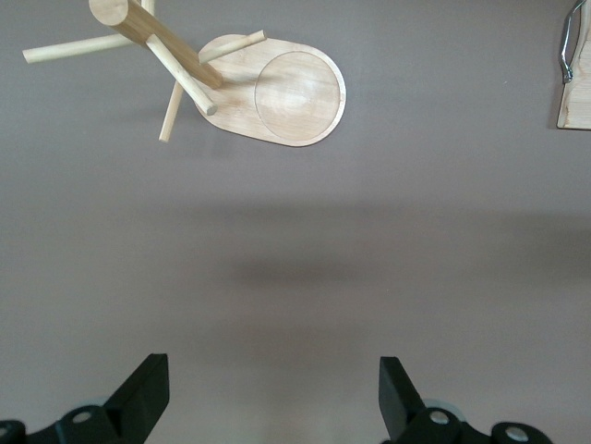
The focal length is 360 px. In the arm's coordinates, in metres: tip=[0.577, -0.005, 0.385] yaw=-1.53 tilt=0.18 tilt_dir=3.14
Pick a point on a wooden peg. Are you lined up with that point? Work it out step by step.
Wooden peg: at (124, 16)
Spot straight below the gripper: (293, 199)
Gap right in the picture ≈ -0.095 m
Gap up in the picture ≈ 0.173 m
Picture right, in the arm's axes = (cos(yaw), sin(yaw)) = (cos(-1.53), sin(-1.53)) = (0.041, -0.999)
Picture up, in the arm's axes = (-sin(yaw), cos(yaw)) = (0.999, 0.041)
Move = gap right × picture right + gap up × picture up = -0.095 × (0.041, -0.999) + 0.173 × (0.999, 0.041) = (0.169, 0.102) m
Goal = tip + move = (0.577, -0.005) + (0.169, 0.102) = (0.746, 0.097) m
Distance to move = √(0.169² + 0.102²) = 0.197 m
Lined up (within 0.02 m)? 0.197 ≥ 0.02, so no
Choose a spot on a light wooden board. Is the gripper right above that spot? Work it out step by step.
Light wooden board: at (282, 94)
Spot straight below the gripper: (293, 199)
Gap right in the picture ≈ -0.012 m
Gap up in the picture ≈ 0.148 m
Picture right, in the arm's axes = (cos(yaw), sin(yaw)) = (cos(-1.53), sin(-1.53)) = (0.041, -0.999)
Picture up, in the arm's axes = (-sin(yaw), cos(yaw)) = (0.999, 0.041)
Move = gap right × picture right + gap up × picture up = -0.012 × (0.041, -0.999) + 0.148 × (0.999, 0.041) = (0.147, 0.018) m
Goal = tip + move = (0.577, -0.005) + (0.147, 0.018) = (0.724, 0.013) m
Distance to move = √(0.147² + 0.018²) = 0.148 m
Lined up (within 0.02 m)? 0.148 ≥ 0.02, so no
